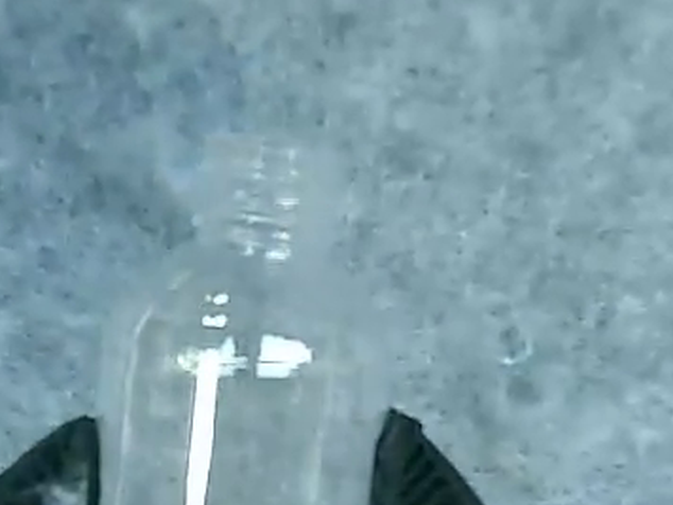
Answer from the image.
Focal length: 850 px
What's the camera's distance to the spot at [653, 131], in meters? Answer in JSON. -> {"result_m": 0.146}
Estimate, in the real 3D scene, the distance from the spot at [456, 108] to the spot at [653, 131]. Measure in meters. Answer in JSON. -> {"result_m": 0.032}
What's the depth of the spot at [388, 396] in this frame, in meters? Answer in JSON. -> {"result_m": 0.156}
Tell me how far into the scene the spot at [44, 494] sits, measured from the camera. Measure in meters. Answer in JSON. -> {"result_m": 0.099}
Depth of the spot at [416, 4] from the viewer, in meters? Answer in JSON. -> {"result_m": 0.137}
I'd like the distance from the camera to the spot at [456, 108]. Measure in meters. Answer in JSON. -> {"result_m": 0.142}
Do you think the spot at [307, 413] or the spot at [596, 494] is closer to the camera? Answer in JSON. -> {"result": "spot at [307, 413]"}
